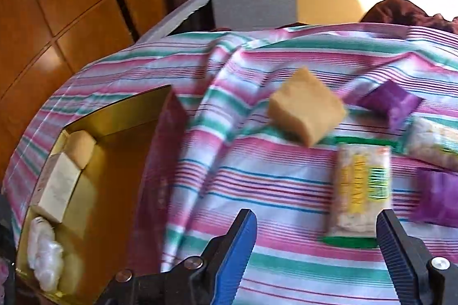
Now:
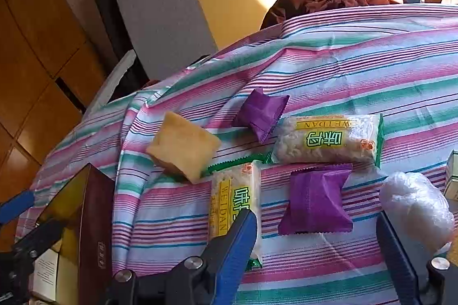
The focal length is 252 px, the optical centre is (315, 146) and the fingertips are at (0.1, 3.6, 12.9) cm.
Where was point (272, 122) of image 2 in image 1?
[404, 116]
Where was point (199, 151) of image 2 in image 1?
[330, 117]
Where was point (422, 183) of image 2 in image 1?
out of view
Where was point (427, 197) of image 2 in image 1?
out of view
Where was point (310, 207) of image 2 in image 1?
[445, 203]
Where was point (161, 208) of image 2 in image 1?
[261, 161]
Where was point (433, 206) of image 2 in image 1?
out of view
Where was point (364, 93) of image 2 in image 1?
out of view
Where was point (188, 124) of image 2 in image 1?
[321, 86]
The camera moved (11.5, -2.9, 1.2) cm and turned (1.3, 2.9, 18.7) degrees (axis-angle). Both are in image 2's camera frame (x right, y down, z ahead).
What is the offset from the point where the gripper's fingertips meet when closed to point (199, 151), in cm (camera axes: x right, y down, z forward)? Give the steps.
Same point in image 1: (330, 117)
Lens distortion: too large to triangulate
Depth ~ 24.5 cm
Right of the camera ~ -12.3 cm
Down from the camera ~ 0.5 cm
Offset = (right, down, depth) - fingertips = (-12.3, 0.5, 24.5) - (0.1, 3.6, 12.9) = (-12.4, -3.1, 11.6) cm
If I closed now, would that point be between the fingertips? no
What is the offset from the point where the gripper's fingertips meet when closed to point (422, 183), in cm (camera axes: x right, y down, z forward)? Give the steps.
Same point in image 1: out of view, so can't triangulate
Depth ~ 17.1 cm
Right of the camera ~ 7.8 cm
Down from the camera ~ 2.7 cm
Offset = (right, down, depth) - fingertips = (7.8, 2.7, 17.1) - (0.1, 3.6, 12.9) = (7.7, -0.9, 4.2) cm
If I closed now, would that point be between the fingertips? no
